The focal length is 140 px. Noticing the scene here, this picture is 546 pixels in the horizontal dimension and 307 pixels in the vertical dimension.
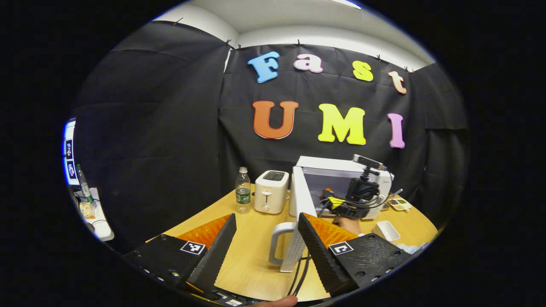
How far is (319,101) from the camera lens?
813 mm

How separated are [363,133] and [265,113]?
0.687 meters

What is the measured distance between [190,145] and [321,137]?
82.8 centimetres

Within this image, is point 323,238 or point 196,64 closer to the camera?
point 323,238

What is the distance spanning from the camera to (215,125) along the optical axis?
2.801ft

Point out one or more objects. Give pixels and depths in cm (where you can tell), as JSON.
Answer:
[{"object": "toaster", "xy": [271, 197], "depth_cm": 50.0}, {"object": "water bottle", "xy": [243, 189]}, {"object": "oven door", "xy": [303, 196]}, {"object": "worktop", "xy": [252, 251], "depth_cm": 28.9}]

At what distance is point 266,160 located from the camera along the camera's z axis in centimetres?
89.2

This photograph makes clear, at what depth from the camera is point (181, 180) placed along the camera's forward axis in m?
0.689

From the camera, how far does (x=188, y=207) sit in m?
0.720

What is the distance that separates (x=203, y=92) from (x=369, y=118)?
1.152 metres

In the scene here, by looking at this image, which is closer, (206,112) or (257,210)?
(257,210)

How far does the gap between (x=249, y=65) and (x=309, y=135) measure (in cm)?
78.1

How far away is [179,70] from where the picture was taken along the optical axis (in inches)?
21.47

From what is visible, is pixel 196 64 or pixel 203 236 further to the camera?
pixel 196 64

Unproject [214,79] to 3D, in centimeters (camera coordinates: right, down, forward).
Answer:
(-40.5, -61.7, 77.2)

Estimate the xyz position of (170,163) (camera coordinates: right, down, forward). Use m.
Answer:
(-0.582, 0.056, 0.628)

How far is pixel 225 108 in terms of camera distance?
2.881 ft

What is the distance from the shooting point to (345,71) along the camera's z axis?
743 mm
